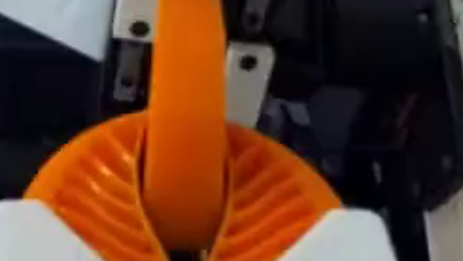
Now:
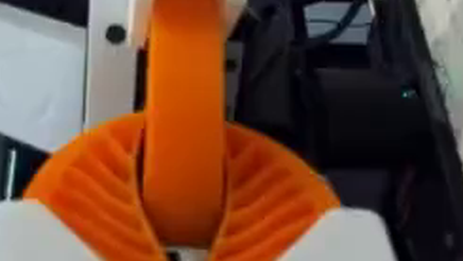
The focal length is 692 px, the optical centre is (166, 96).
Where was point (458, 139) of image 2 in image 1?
out of view
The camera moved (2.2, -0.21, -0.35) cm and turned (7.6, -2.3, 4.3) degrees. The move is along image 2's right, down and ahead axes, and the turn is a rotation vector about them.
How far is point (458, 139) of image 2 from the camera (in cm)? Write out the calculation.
Match in image 1: out of view, so can't triangulate
Estimated depth ≈ 38.3 cm
